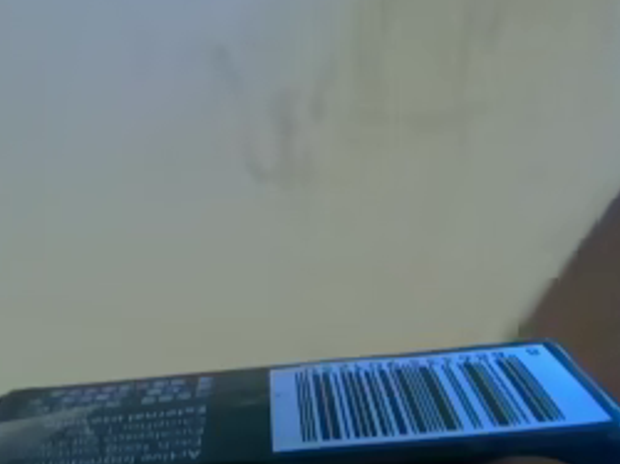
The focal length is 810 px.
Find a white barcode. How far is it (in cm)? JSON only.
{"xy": [474, 390], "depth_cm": 8.0}
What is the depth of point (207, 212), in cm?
28.0
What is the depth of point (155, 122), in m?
0.227
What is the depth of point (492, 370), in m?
0.084
